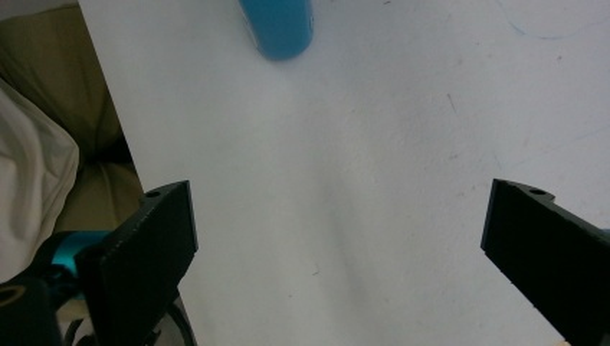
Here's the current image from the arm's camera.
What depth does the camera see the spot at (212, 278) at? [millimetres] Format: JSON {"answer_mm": 229}
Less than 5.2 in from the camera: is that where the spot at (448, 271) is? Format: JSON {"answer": false}
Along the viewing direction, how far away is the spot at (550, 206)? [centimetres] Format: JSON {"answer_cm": 7.5}
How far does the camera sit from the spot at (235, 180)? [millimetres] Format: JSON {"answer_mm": 233}
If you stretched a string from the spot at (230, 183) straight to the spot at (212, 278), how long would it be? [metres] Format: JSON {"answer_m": 0.071}
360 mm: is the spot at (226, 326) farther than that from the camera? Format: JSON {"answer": false}
